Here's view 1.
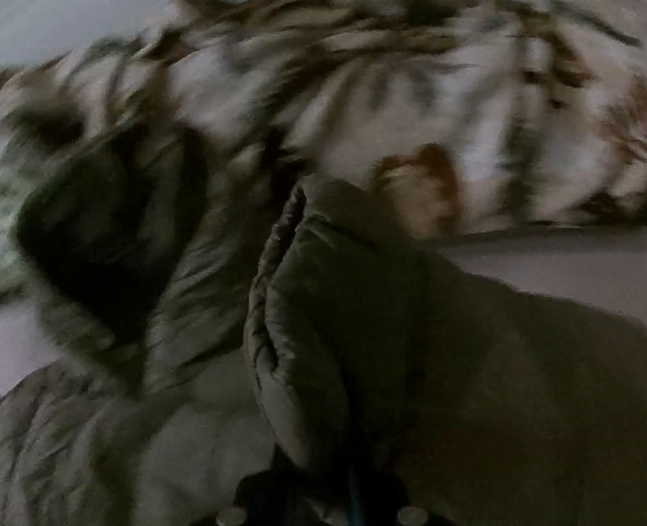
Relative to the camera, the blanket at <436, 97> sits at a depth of 396 millimetres.
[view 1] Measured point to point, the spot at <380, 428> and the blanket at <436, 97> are 384 millimetres apart.
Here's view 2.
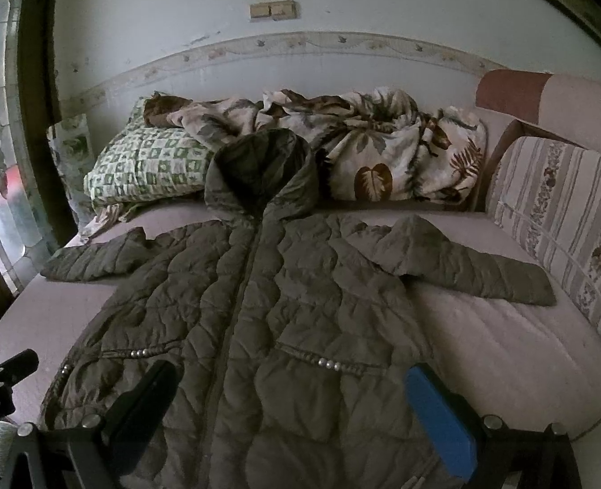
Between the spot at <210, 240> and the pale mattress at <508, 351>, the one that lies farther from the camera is the spot at <210, 240>.
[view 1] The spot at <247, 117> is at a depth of 404 millimetres.
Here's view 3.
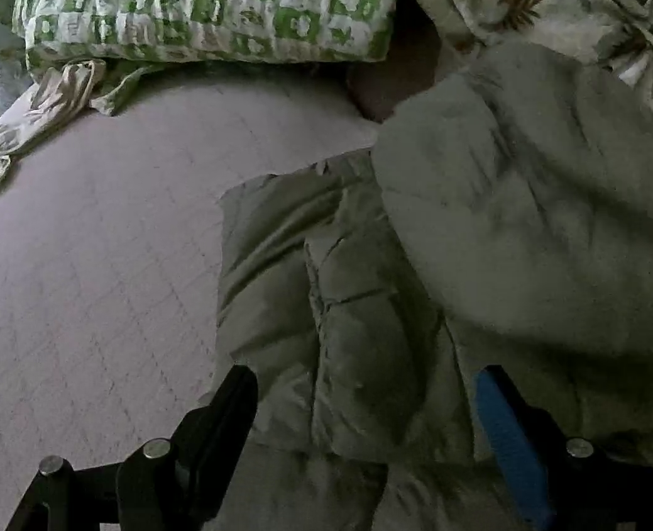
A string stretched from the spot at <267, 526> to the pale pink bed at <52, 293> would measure 230 millimetres.
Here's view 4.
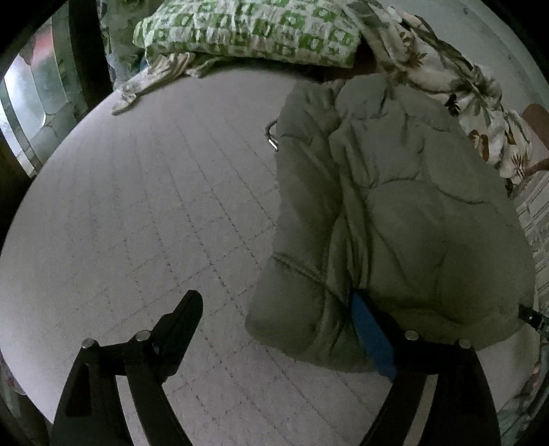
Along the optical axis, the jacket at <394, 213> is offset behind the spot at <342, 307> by 28 millimetres.
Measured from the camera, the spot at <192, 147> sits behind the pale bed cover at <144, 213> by 52 millimetres.
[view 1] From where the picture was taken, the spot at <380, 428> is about 108 millimetres away.
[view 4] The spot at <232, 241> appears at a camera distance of 182 millimetres.
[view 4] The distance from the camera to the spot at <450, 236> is 109 millimetres.
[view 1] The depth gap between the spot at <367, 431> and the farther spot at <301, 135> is 302 millimetres.
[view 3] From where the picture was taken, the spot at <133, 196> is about 311 millimetres away.
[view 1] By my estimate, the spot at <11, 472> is 246 millimetres from the camera.
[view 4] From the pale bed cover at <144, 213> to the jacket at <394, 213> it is 216 millimetres.
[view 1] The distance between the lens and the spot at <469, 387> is 134 millimetres.
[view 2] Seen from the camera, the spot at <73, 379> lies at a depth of 245 millimetres.
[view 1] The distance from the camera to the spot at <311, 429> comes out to 89 millimetres.
